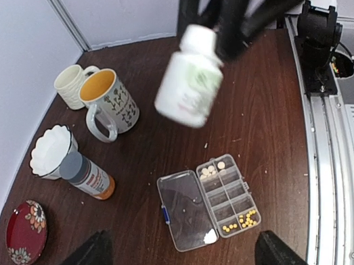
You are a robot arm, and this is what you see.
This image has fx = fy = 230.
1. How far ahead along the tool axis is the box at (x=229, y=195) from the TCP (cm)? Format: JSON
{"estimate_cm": 20.3}
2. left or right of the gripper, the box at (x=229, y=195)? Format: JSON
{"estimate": "right"}
